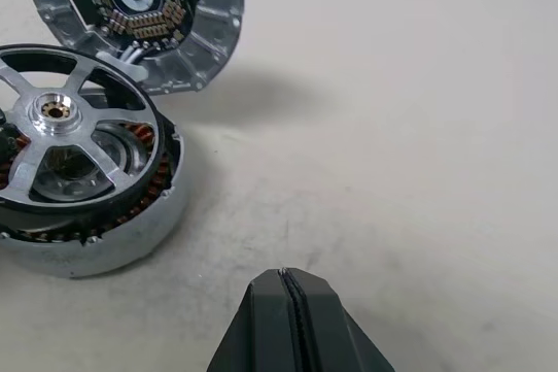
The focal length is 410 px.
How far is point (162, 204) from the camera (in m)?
0.165
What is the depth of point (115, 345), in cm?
16.2
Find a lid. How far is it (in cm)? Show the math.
Pixel: (171, 37)
Edge pixels: (60, 41), (237, 41)
Span in pixels = 237 - 60 = 177 px
Real span ≈ 8.1 cm
Depth = focal length * real span / span in pixels = 410 * 8.1 / 177 = 18.8 cm
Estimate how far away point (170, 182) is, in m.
0.172
